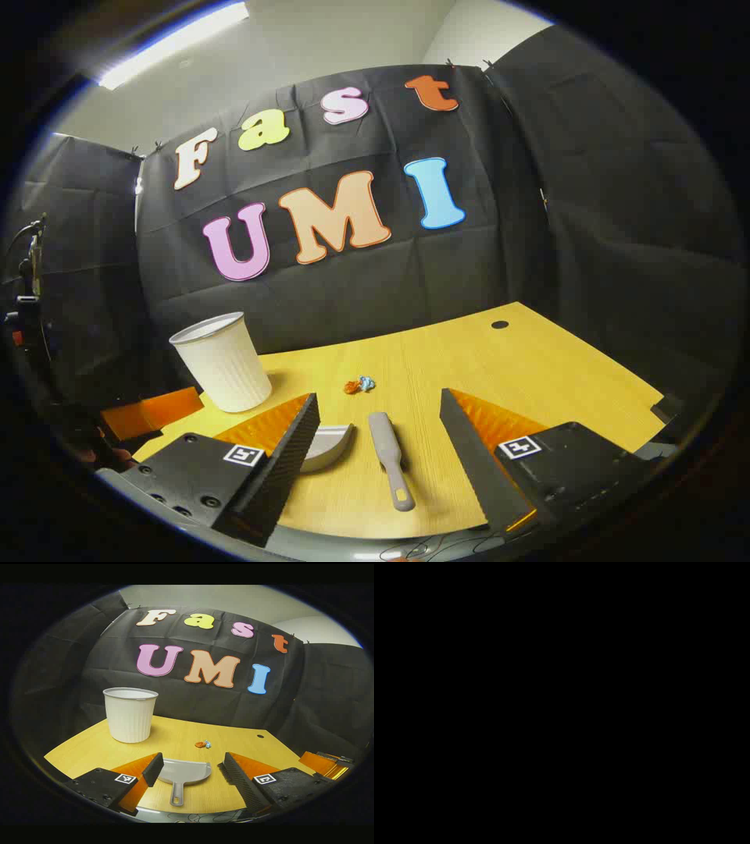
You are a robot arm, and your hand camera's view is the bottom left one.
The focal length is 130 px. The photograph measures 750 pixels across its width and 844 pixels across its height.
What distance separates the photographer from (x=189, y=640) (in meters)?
0.714

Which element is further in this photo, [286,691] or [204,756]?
[286,691]

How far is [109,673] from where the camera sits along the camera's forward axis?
0.742 metres

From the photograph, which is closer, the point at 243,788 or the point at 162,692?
the point at 243,788

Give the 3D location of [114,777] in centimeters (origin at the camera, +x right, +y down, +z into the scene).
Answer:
(-5.7, 6.3, 6.7)

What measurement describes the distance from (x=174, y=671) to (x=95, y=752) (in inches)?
26.00

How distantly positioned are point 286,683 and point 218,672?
0.579m

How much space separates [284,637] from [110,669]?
1417 mm

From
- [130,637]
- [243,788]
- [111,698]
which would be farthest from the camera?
[130,637]

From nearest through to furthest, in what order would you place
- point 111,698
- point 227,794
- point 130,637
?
point 227,794 → point 111,698 → point 130,637

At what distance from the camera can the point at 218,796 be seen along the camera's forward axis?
240 mm

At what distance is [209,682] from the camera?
0.776m

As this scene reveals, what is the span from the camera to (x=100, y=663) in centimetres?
72.5

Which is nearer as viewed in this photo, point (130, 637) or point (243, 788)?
point (243, 788)

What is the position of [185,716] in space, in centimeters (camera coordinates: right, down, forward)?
(-1.0, 9.3, 83.0)

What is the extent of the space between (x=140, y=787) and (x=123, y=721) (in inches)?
15.07

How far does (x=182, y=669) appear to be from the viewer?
761mm

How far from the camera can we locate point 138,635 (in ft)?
2.286

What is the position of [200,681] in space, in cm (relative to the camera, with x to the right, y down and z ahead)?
(8.2, -16.5, 77.6)

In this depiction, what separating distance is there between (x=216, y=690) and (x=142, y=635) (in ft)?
2.187

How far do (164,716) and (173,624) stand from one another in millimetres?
727

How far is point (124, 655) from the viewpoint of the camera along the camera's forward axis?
2.367 ft

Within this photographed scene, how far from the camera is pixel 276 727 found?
0.837 metres
